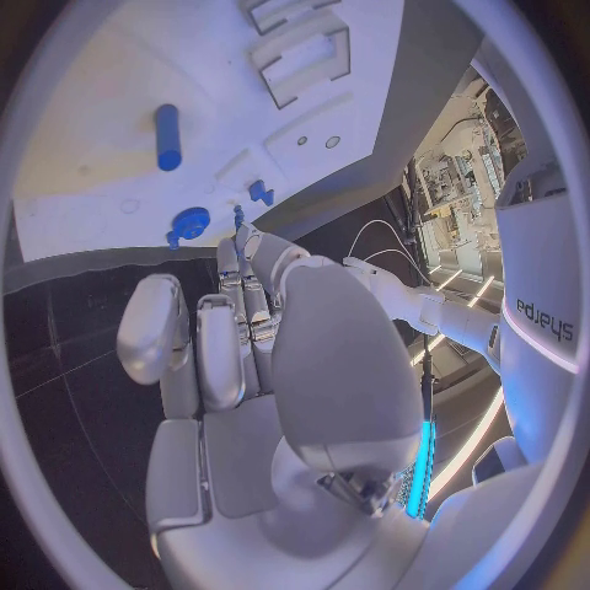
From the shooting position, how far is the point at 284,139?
16.1 cm

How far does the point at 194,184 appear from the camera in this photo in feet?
0.555

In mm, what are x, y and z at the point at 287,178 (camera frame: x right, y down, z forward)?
(-4, -150, 245)

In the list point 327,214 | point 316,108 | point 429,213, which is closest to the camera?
point 316,108

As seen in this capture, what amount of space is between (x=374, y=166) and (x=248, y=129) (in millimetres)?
322

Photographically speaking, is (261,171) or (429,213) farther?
(429,213)

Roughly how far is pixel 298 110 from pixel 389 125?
0.577ft

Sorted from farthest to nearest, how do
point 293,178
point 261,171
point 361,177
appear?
point 361,177, point 293,178, point 261,171

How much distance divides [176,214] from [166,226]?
30 mm

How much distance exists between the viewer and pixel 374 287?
0.360 m

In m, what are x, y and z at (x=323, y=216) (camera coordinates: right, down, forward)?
(0.130, -0.237, 0.599)

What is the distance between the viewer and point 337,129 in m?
0.170

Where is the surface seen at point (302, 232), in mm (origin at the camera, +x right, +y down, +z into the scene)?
(58, -217, 708)

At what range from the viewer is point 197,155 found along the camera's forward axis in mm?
132

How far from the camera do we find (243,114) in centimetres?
11.4

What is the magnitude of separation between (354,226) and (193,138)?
697 mm

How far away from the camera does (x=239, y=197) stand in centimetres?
24.2

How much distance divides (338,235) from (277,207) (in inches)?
17.15

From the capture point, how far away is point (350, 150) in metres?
0.228

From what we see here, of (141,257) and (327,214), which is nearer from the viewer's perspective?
(141,257)

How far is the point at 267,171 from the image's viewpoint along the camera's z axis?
206 millimetres

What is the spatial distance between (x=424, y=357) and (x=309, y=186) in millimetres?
698

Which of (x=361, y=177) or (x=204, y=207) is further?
(x=361, y=177)
